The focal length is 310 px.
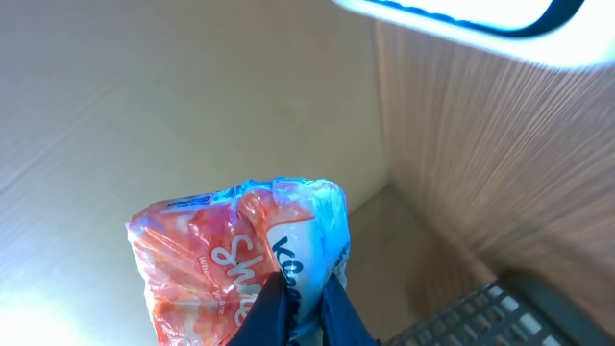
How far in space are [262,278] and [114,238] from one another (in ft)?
0.88

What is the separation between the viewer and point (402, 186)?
0.71 metres

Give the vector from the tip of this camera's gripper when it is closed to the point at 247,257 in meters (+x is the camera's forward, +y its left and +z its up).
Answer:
(0.000, 0.017, 0.009)

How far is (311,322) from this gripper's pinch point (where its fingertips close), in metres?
0.01

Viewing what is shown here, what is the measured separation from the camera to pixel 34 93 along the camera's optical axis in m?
0.17

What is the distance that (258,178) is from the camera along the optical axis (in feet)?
1.27

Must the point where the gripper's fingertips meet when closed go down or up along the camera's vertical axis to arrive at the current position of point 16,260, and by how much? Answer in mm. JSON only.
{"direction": "down", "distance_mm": 36}

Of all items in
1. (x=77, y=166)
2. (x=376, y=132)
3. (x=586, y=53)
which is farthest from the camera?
(x=376, y=132)

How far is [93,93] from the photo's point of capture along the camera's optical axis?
191mm

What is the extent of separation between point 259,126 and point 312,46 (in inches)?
3.60

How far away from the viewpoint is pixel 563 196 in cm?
23.9

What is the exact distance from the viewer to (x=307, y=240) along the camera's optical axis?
0.269 feet

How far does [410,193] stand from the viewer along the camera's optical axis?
0.68m

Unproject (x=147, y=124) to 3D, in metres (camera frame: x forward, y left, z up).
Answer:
(0.231, 0.117, 0.035)

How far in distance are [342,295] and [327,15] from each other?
245 millimetres

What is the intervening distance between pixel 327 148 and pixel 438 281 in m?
0.49

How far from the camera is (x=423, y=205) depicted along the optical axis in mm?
658

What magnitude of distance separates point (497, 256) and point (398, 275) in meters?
0.33

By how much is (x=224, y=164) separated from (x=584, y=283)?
0.38 metres

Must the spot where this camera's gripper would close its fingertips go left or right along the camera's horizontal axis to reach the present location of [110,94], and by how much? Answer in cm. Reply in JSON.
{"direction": "left", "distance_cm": 12.4}

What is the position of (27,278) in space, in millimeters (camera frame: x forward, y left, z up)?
(265, 238, -91)

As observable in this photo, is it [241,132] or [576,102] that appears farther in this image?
[241,132]

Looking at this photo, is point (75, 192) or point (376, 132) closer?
point (75, 192)

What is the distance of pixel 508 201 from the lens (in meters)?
0.32

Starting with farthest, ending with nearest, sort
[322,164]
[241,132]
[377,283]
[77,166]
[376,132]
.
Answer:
[377,283]
[376,132]
[322,164]
[241,132]
[77,166]

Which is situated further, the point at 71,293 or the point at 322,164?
the point at 322,164

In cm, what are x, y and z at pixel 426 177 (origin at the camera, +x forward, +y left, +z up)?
(50.0, -19.5, -0.9)
